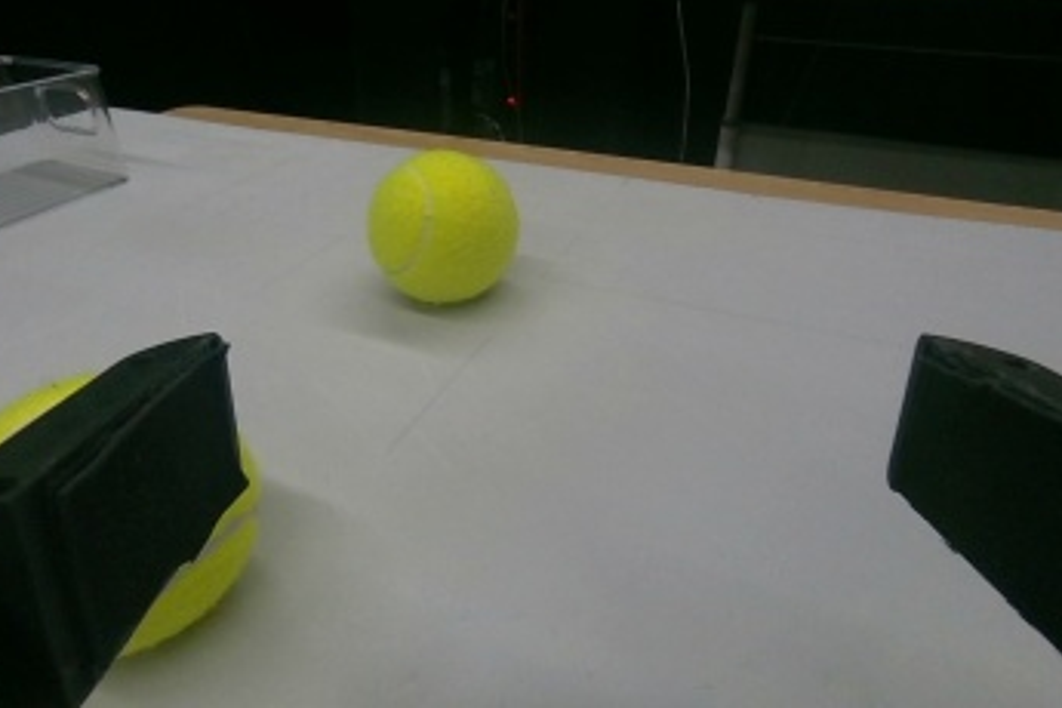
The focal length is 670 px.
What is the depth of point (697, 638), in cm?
16.6
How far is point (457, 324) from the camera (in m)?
0.290
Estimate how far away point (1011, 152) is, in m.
1.288
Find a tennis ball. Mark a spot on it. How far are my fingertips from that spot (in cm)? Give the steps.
Where the fingertips would meet: pixel (559, 377), depth ≈ 11.2 cm
Tennis ball: pixel (441, 213), depth ≈ 26.4 cm
Forward = object depth − fingertip depth = 26.4 − 11.2 = 15.2 cm
Right of the fingertips ≈ -3.4 cm
Down from the fingertips ≈ -5.5 cm
Total distance = √(forward² + right² + down²) = √(15.2² + (-3.4)² + (-5.5)²) = 16.5 cm
